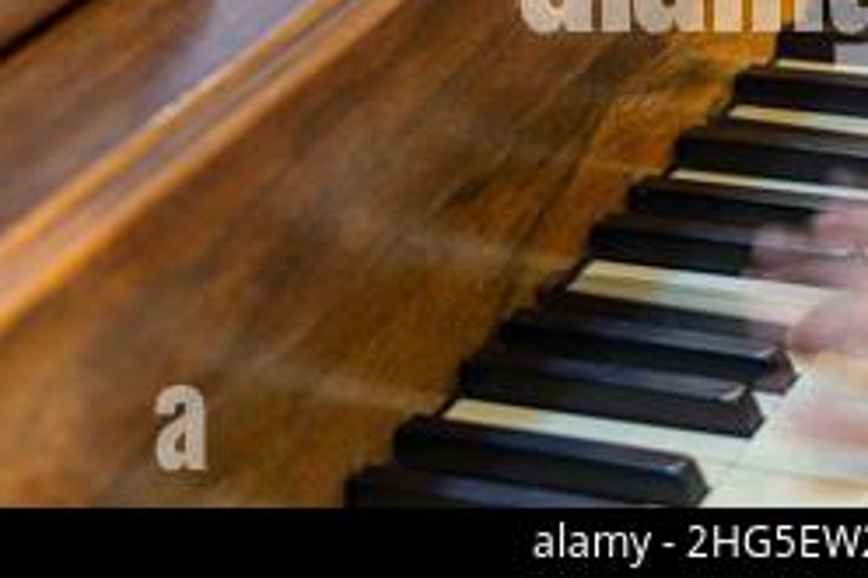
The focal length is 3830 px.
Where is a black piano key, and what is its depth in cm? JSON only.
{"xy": [551, 453], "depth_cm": 105.9}
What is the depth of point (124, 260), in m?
0.984
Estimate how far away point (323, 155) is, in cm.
104.5
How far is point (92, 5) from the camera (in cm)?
107.3
